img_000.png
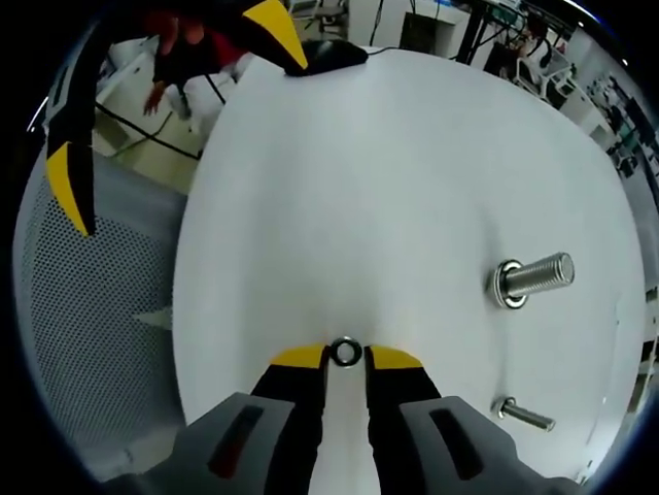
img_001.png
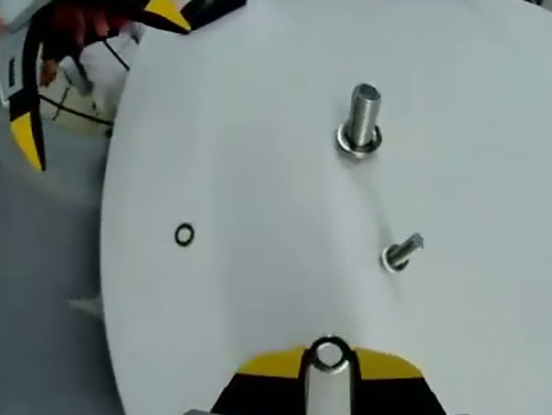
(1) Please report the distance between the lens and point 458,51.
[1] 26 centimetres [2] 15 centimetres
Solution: [1] 26 centimetres
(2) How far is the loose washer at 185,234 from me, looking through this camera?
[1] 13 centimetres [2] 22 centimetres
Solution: [2] 22 centimetres
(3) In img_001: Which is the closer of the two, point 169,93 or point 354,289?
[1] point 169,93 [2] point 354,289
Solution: [2] point 354,289
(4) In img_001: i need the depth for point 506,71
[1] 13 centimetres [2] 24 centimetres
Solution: [2] 24 centimetres
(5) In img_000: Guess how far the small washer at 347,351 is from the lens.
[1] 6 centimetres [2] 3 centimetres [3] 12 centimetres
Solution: [3] 12 centimetres
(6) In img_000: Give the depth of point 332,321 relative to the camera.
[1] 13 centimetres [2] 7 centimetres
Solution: [1] 13 centimetres
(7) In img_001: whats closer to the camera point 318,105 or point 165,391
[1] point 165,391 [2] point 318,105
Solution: [1] point 165,391
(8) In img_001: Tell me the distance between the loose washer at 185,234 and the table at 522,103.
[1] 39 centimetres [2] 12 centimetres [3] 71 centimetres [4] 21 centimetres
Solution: [1] 39 centimetres
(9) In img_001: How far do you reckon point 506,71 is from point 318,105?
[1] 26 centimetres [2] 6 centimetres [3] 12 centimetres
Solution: [1] 26 centimetres
